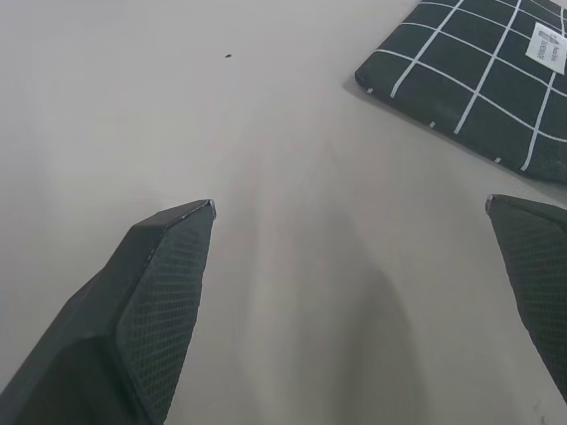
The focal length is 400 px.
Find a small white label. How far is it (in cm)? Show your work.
Location: (547, 49)
Edges: (531, 38), (565, 57)
Apparent size = sqrt((565 - 531)**2 + (57 - 38)**2) = 39 px
Actual size ~ 2.5 cm
Distance = focal length * actual size / apparent size = 400 * 2.5 / 39 = 25.6 cm
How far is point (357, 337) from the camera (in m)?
0.12
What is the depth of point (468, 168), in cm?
18.1
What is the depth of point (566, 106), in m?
0.21
